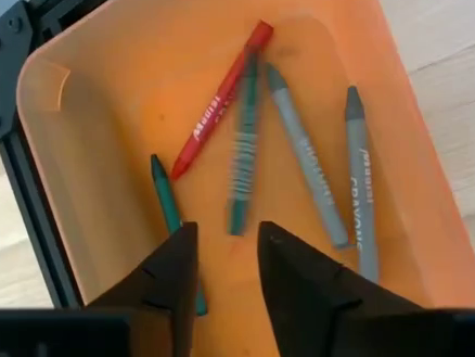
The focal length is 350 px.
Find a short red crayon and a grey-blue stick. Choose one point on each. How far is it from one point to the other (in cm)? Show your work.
Short red crayon: pixel (258, 39), depth ≈ 16.3 cm
Grey-blue stick: pixel (304, 150), depth ≈ 15.6 cm
Gap in the image plane ≈ 5.5 cm
Depth gap = 16.3 - 15.6 = 0.7 cm
Straight-line distance = √(gap in the image plane² + depth gap²) = √(5.5² + 0.7²) = 5.5 cm
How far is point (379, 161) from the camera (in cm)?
14.9
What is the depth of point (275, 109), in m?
0.17
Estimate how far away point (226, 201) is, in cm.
17.6
